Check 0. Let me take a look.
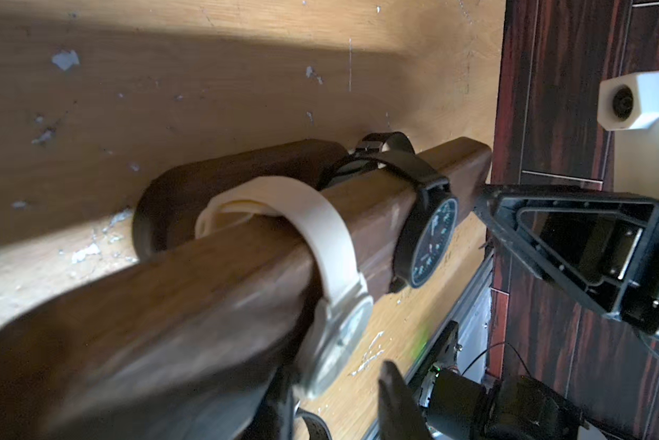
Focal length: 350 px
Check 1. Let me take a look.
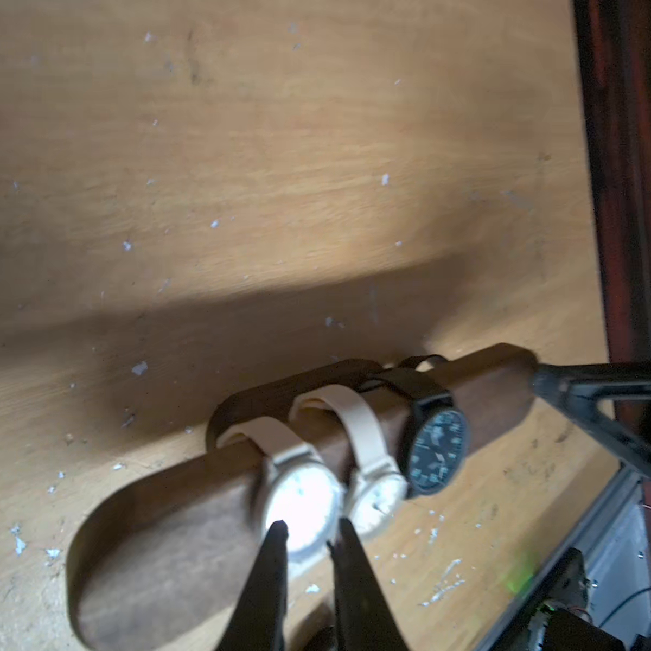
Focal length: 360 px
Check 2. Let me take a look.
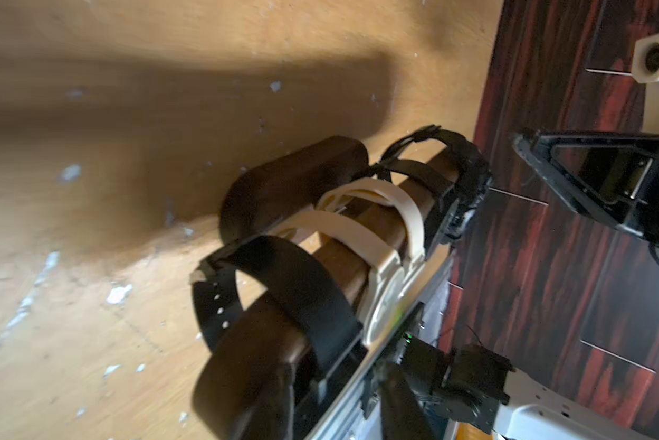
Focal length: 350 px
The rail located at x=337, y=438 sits sixteen inches from the gripper's fingertips.
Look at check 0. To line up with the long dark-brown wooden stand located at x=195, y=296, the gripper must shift left.
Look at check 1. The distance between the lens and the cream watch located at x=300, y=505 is five inches.
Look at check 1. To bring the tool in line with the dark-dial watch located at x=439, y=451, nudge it right.
